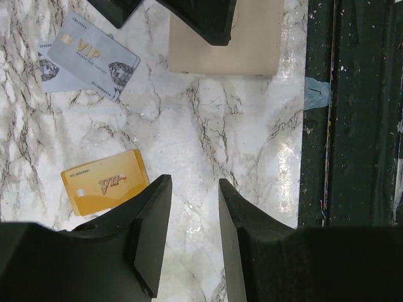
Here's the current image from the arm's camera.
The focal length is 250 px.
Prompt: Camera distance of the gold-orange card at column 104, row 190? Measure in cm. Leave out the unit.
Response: 27.4

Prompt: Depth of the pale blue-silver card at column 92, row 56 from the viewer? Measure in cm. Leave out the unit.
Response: 25.8

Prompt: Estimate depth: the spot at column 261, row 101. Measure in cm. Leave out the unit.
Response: 24.9

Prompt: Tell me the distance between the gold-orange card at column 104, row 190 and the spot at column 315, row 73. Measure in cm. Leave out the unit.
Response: 26.0

